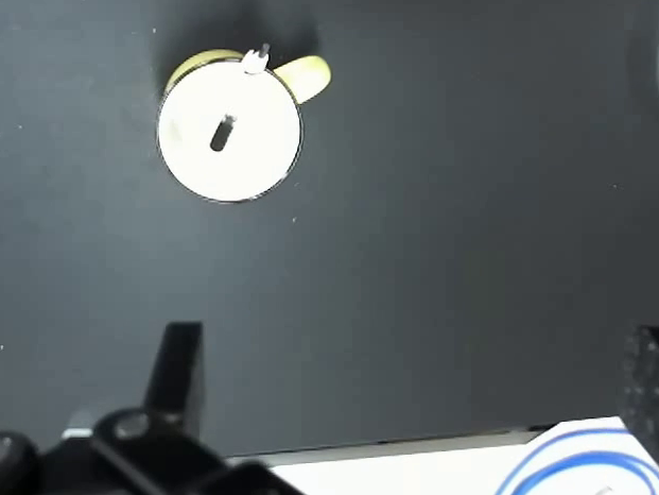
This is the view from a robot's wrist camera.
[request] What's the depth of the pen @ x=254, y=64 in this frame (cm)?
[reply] Around 47.8 cm.
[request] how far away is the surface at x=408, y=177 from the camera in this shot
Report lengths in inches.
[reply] Its depth is about 25.0 in.
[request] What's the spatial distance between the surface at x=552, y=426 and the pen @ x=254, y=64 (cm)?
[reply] Around 49.2 cm.
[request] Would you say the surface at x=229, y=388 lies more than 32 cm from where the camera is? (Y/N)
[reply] Y.
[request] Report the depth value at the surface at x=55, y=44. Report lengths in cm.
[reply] It's roughly 54.1 cm from the lens.
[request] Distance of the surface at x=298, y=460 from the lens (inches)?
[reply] The depth is 28.7 in.
